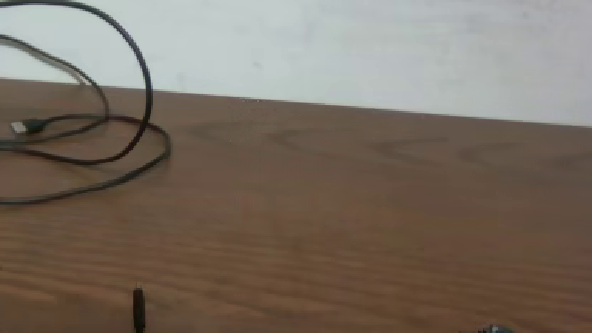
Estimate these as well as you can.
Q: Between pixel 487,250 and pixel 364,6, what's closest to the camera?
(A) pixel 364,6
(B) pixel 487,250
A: B
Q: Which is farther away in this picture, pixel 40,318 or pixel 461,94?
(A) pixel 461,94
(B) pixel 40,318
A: A
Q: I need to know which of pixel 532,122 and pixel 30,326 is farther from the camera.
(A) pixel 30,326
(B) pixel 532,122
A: B
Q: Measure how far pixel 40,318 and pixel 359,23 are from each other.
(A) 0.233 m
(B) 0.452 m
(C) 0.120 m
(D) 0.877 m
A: B
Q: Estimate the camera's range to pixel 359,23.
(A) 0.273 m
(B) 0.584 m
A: B
